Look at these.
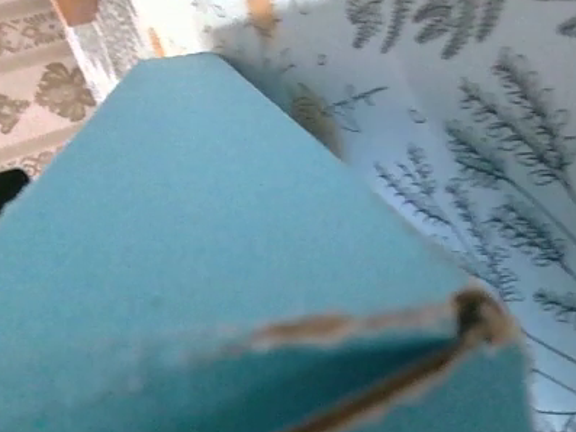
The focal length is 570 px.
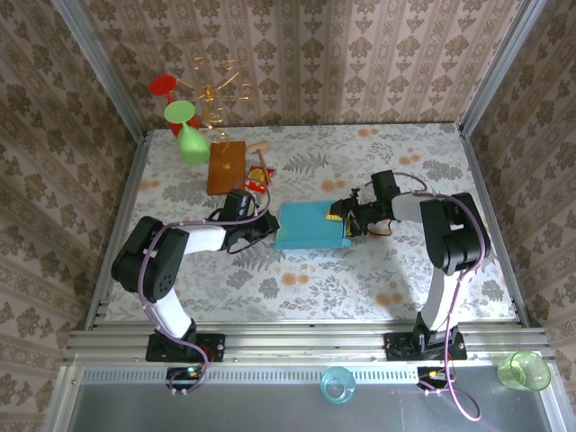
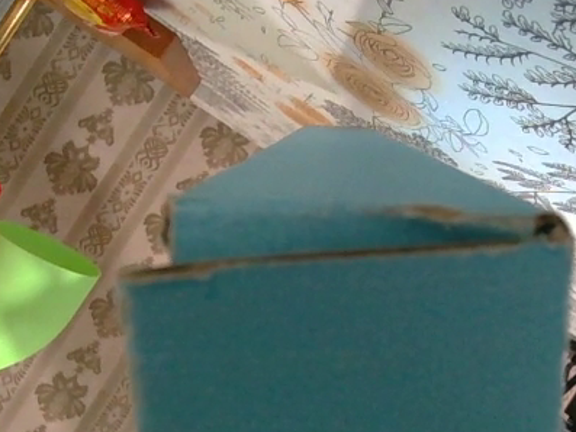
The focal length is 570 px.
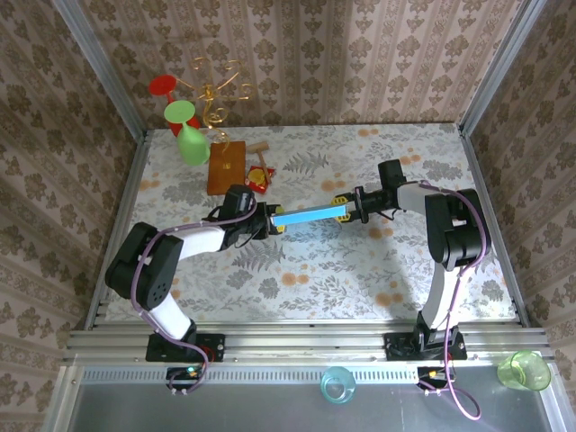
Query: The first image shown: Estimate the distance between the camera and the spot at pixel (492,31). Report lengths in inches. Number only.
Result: 3.3
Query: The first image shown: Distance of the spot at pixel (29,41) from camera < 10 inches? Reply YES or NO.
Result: NO.
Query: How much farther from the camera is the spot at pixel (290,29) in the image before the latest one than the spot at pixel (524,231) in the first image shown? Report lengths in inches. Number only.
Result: 4.1
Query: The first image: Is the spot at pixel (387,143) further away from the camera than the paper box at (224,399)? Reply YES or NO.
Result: YES.
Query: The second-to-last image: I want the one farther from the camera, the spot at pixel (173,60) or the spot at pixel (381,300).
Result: spot at pixel (173,60)
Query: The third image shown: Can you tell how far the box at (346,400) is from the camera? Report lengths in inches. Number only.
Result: 1.8
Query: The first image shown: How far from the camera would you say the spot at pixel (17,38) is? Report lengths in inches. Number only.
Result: 27.2
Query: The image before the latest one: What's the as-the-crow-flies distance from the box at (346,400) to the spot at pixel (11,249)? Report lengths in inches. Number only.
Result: 16.4
